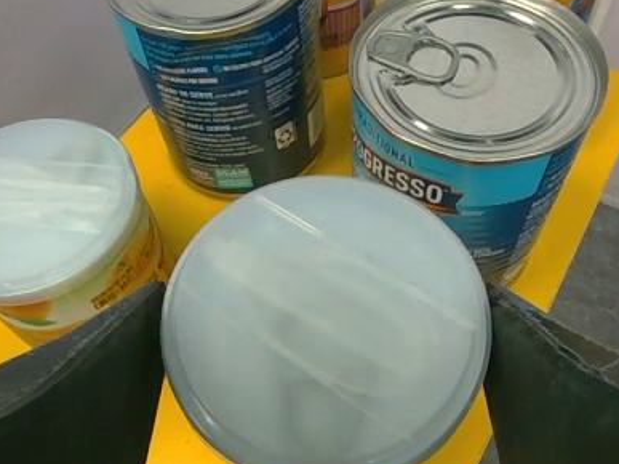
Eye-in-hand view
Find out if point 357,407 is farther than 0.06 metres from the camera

yep

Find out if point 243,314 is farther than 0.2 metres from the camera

nope

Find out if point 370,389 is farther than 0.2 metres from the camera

nope

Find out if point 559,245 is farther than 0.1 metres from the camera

yep

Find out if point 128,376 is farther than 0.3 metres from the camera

nope

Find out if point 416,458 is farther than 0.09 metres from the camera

yep

